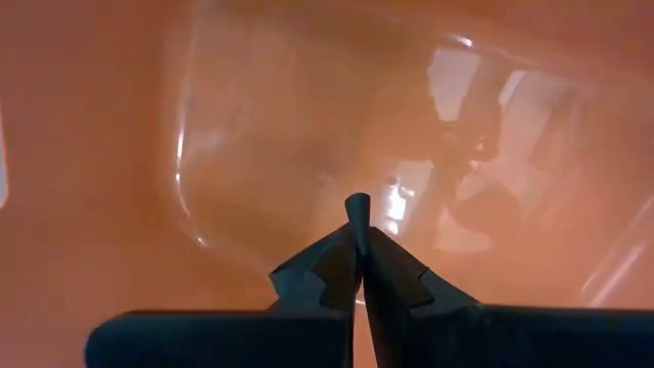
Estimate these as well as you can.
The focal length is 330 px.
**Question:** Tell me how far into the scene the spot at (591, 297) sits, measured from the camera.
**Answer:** Somewhere near 170 mm.

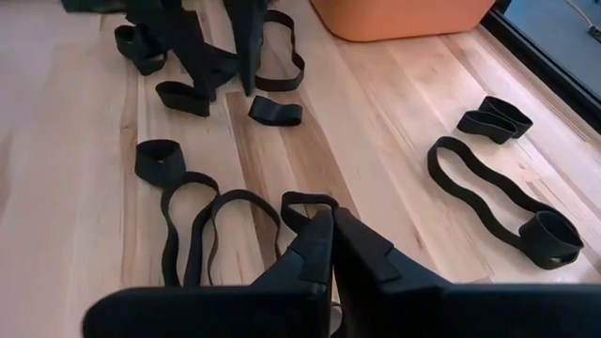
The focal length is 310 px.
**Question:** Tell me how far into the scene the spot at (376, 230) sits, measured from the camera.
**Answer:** Somewhere near 254 mm.

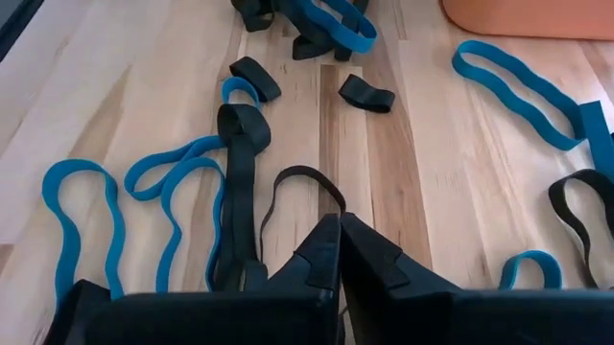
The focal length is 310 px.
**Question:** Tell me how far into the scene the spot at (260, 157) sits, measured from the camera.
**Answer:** Somewhere near 270 mm.

